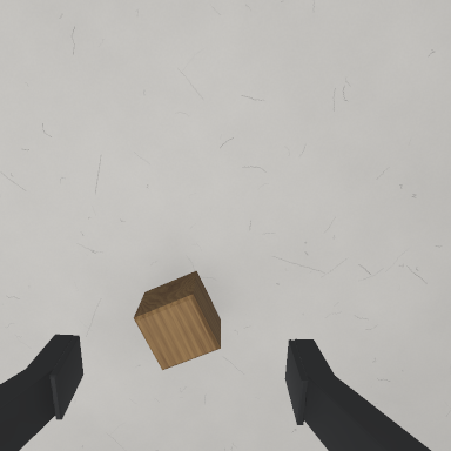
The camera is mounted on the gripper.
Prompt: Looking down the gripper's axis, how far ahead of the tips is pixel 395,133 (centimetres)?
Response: About 4.4 cm.

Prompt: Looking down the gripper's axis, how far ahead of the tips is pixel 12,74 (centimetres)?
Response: About 4.8 cm.

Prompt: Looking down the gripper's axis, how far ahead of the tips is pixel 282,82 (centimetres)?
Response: About 4.6 cm.

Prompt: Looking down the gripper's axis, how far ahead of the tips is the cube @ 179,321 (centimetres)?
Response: About 1.4 cm.

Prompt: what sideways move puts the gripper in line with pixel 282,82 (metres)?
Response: Roughly 0.040 m right for pixel 282,82.

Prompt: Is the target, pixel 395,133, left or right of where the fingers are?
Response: I'm going with right.

